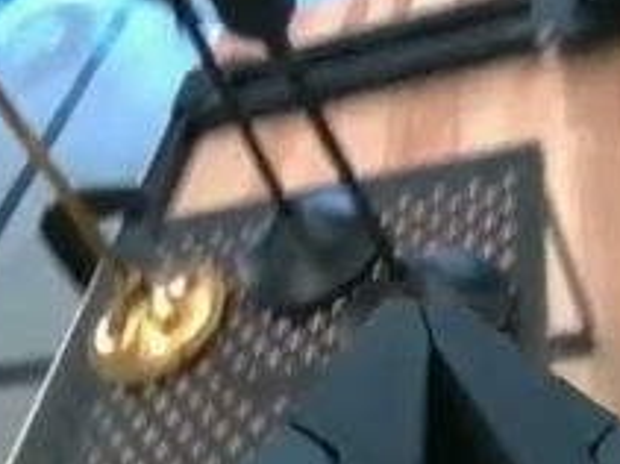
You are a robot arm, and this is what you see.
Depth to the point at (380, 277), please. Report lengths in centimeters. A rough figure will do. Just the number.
39

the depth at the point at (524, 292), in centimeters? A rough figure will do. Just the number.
37

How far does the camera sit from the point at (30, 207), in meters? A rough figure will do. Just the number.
2.73

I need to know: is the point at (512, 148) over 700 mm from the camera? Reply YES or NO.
NO.

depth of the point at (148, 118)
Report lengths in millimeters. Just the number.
2812

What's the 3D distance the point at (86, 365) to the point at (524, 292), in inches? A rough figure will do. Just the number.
8

